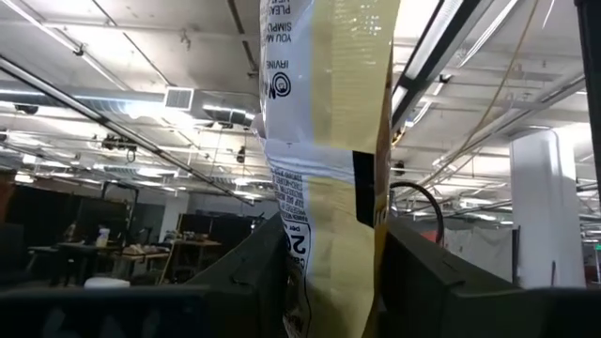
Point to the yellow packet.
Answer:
[323, 272]

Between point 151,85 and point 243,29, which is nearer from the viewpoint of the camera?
point 243,29

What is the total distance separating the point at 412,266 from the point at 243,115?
161.77 inches

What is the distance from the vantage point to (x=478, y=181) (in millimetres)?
5185

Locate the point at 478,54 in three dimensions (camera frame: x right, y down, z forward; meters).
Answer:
(1.695, -1.132, 2.911)

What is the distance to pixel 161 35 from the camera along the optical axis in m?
3.05

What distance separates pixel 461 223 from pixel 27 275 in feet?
20.73

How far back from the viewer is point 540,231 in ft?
11.40

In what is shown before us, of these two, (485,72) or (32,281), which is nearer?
(485,72)

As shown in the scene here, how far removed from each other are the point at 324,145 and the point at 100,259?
488.8 centimetres

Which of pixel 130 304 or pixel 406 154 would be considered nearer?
pixel 130 304

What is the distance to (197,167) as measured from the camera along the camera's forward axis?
5.58 meters

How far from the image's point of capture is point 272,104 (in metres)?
0.07

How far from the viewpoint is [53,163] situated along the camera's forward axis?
5140mm

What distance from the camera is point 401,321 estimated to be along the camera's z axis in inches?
3.12

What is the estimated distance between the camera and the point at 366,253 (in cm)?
7.4

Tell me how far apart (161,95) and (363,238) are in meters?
4.27

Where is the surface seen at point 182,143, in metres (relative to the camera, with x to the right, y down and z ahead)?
(-2.138, -0.513, 5.389)
